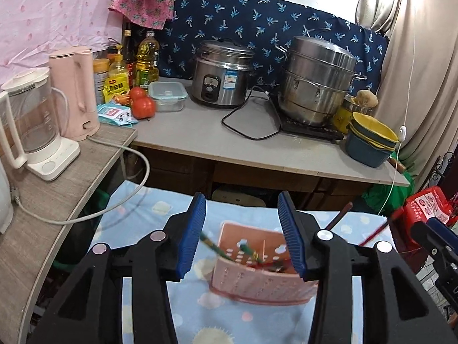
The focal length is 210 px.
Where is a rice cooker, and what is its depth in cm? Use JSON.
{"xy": [222, 79], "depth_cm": 75.8}
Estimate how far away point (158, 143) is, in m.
0.566
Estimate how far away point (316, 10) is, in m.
0.835
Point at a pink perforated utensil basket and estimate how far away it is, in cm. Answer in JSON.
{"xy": [261, 273], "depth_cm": 20.6}
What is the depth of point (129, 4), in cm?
66.4
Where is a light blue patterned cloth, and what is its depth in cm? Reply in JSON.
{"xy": [140, 216], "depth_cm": 38.0}
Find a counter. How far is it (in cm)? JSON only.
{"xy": [274, 153], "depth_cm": 64.2}
